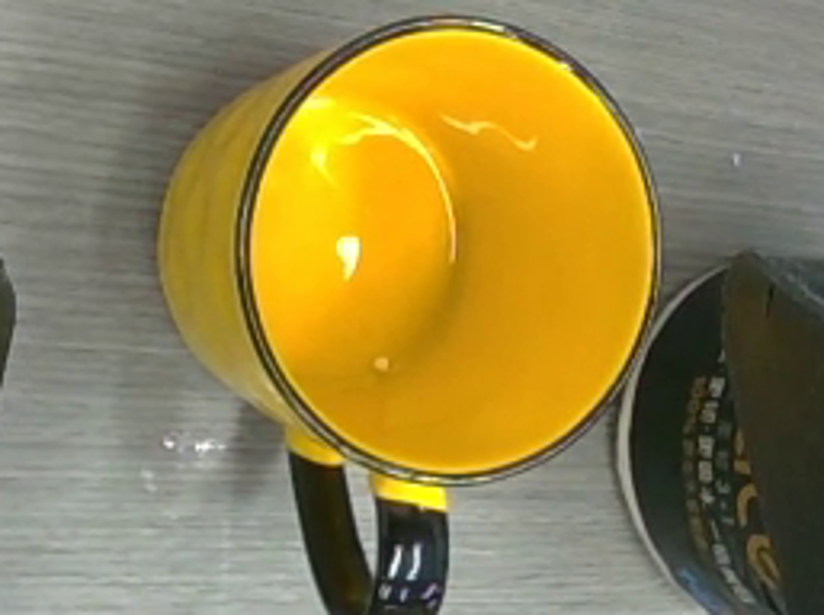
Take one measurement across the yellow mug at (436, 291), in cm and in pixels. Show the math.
Real size ≈ 8.7 cm
Endpoints: (314, 59), (530, 467)
Size in the image = √((530 − 314)² + (467 − 59)²) = 462 px
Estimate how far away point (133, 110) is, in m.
0.298
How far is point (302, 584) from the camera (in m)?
0.307
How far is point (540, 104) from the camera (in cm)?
25.7
